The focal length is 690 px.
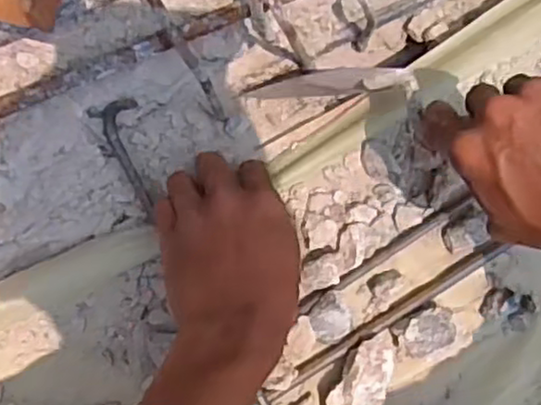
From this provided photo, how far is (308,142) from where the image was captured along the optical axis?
1.520 ft

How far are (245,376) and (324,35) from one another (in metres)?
0.26

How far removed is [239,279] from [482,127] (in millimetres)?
146

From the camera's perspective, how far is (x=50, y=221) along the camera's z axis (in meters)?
0.44

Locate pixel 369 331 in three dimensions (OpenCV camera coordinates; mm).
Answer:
(65, 85, 446)

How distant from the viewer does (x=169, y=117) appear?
1.536 feet

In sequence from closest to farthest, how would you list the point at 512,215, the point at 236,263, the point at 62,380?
the point at 512,215 → the point at 236,263 → the point at 62,380

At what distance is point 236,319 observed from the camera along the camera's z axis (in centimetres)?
34.6

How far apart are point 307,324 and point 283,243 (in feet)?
0.28

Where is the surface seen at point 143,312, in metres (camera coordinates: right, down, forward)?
(-0.079, 0.069, 0.440)

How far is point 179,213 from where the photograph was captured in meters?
0.39

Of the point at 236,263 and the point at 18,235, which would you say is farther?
the point at 18,235

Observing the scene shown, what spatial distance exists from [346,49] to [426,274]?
183 mm

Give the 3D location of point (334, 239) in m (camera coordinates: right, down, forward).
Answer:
(0.043, 0.025, 0.454)

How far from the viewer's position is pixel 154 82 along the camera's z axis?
1.423ft

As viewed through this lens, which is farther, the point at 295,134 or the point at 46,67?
the point at 295,134

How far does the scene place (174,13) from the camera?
1.371ft

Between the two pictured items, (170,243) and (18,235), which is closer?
(170,243)

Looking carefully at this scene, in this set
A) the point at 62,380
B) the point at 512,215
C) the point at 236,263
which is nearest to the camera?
the point at 512,215

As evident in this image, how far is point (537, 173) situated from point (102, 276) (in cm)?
26.9

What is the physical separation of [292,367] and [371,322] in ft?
0.20

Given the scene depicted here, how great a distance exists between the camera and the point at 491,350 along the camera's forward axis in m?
0.46

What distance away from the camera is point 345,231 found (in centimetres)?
45.3
